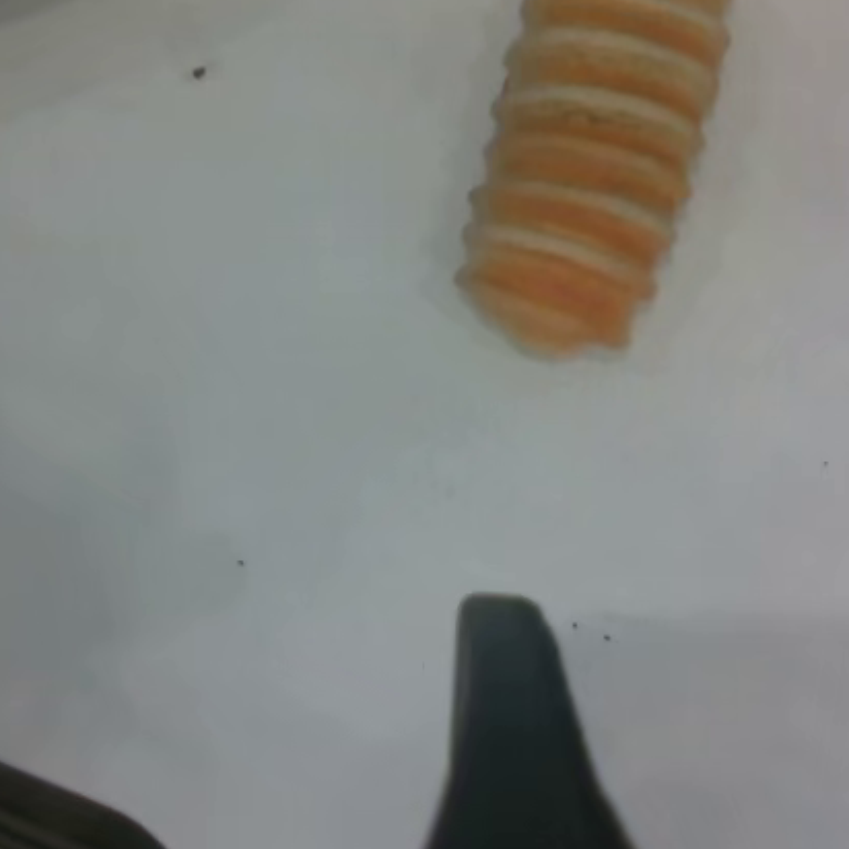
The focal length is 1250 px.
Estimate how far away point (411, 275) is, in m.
0.420
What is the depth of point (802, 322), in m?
0.392
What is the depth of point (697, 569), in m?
0.382
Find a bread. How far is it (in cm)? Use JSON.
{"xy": [604, 116], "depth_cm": 37.6}
